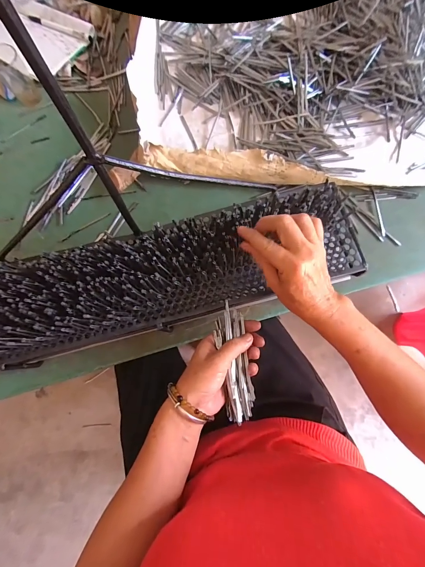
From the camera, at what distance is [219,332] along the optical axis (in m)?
0.350

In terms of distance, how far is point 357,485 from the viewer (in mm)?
238

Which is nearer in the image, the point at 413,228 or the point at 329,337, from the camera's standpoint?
the point at 329,337

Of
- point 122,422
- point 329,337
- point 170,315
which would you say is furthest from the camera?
point 122,422

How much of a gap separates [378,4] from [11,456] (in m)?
1.609

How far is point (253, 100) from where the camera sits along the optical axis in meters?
0.536

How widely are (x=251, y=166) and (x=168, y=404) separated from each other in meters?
0.393

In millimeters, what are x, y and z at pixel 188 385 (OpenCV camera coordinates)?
(-27, 116, 305)

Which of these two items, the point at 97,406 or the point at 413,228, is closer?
the point at 413,228

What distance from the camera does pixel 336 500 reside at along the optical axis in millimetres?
226

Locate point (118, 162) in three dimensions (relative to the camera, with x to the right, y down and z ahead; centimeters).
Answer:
(-9.0, -11.6, 25.8)

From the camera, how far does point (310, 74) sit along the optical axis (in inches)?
20.61

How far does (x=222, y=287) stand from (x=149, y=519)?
27.1cm

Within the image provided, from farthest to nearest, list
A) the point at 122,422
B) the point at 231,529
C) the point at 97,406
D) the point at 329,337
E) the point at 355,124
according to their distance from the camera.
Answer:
the point at 97,406 → the point at 355,124 → the point at 122,422 → the point at 329,337 → the point at 231,529

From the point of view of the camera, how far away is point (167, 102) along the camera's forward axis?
547mm

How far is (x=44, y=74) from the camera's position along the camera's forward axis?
17.6cm

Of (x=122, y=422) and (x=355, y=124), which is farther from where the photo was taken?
(x=355, y=124)

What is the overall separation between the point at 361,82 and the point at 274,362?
55.2 centimetres

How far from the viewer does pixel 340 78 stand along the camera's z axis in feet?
1.723

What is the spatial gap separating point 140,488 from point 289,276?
0.272 m

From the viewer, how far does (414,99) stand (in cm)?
50.6

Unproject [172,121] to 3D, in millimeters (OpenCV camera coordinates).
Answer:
(-81, -323, 536)

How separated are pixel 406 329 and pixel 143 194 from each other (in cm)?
102.6
